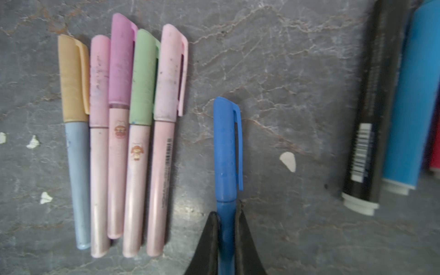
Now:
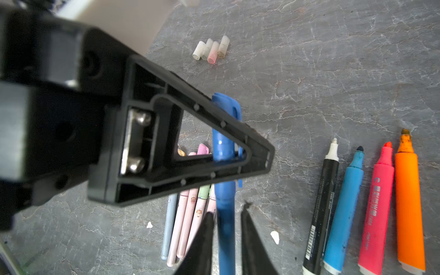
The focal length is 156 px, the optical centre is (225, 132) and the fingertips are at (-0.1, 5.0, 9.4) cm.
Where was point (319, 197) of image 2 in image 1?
[375, 71]
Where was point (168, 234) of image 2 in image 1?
[82, 205]
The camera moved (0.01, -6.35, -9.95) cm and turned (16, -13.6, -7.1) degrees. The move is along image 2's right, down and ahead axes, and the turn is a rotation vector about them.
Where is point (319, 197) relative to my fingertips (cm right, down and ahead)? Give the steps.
Same point in image 1: (375, 71)
Lens distortion: small
With the camera's turn undone = (375, 71) rotated by (-16, 13.6, 7.1) degrees = (461, 132)
Parallax in x = 461 - 319 = 142 px
Pixels from centre = 461 - 225 = 236 px
Depth = (focal length * move right - pixels from centre * move ahead) / parallax = (156 * 0.01 - 236 * (-9.95)) / 142 = (1.56 - (-2348.2)) / 142 = 2349.76 / 142 = 16.5 cm
Right of the camera ~ 9.9 cm
Down from the camera ~ 6.5 cm
From the fingertips = (right, down, depth) - fingertips = (9.9, 6.5, 16.5) - (-0.1, 5.0, 9.4) = (10.0, 1.5, 7.1) cm
Between the fingers? no
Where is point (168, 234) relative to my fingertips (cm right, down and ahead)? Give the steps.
Same point in image 1: (82, 205)
Lens distortion: small
With the camera's turn undone = (82, 205) rotated by (-16, 13.6, 7.1) degrees = (114, 230)
Parallax in x = 114 - 168 = -54 px
Pixels from centre = 114 - 225 = -111 px
Depth = (focal length * move right - pixels from centre * move ahead) / parallax = (156 * 0.01 - (-111) * (-9.95)) / (-54) = (1.56 - 1104.45) / (-54) = -1102.89 / (-54) = 20.4 cm
Right of the camera ~ -7.5 cm
Down from the camera ~ 12.6 cm
From the fingertips = (right, down, depth) - fingertips = (-7.5, 12.6, 20.4) - (-0.1, 5.0, 9.4) = (-7.4, 7.6, 11.0) cm
Between the fingers? no
